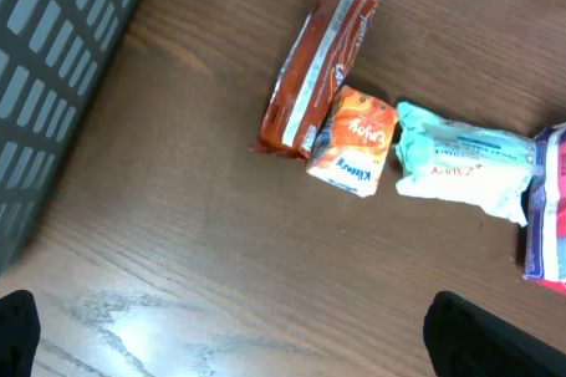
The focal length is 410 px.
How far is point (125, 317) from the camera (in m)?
0.324
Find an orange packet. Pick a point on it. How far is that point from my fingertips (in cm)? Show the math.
Where the fingertips would meet: at (225, 315), depth ~ 9.5 cm
Orange packet: at (355, 136), depth ~ 30.5 cm
Ahead = object depth - fingertip depth = 30.5 - 9.5 = 21.0 cm
Right of the fingertips ~ 9.6 cm
Down from the fingertips ~ -6.1 cm
Total distance = sqrt(ahead**2 + right**2 + down**2) = sqrt(21.0**2 + 9.6**2 + (-6.1)**2) = 23.9 cm
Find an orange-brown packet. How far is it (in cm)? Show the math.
Position in the image: (319, 61)
Edges: (294, 45), (347, 71)
Size in the image = sqrt((347 - 294)**2 + (71 - 45)**2) = 59 px
Physical size ~ 4.7 cm
Distance = focal length * physical size / size in the image = 410 * 4.7 / 59 = 32.7 cm
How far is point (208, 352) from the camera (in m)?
0.323
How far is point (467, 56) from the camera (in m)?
0.350
